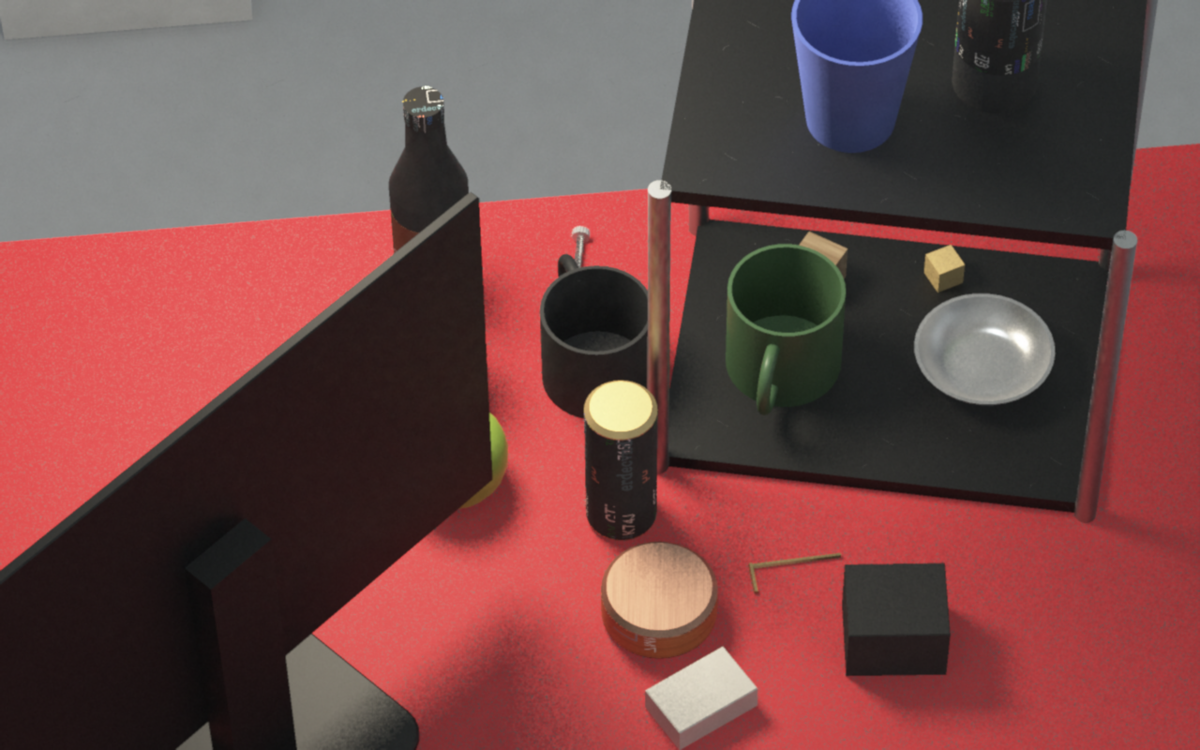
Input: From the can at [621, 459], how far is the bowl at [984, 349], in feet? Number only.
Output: 1.1
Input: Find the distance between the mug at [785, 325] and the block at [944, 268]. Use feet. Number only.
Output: 0.4
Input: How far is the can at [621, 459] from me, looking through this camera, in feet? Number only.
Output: 9.8
